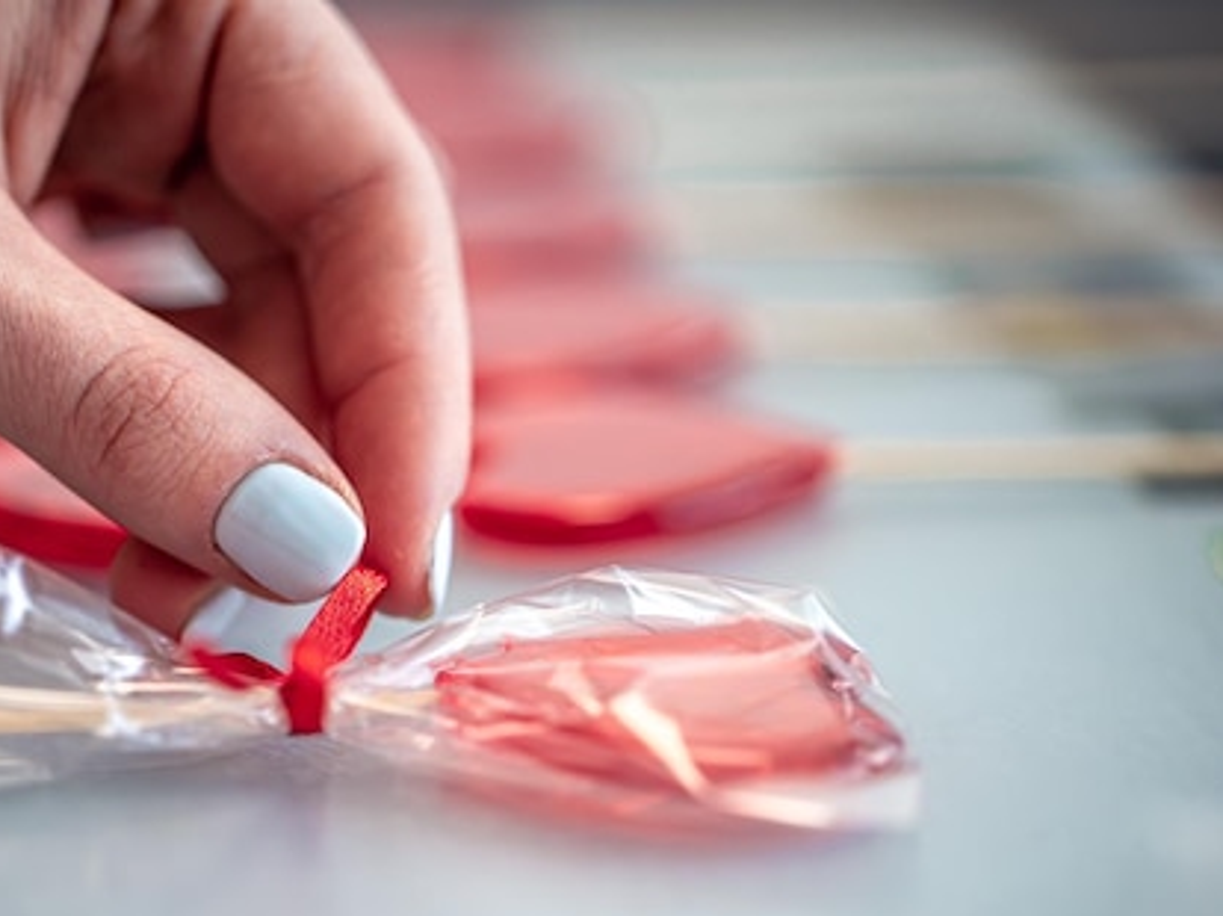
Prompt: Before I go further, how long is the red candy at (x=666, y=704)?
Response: 49 mm

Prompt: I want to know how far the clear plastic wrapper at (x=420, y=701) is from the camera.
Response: 399 mm

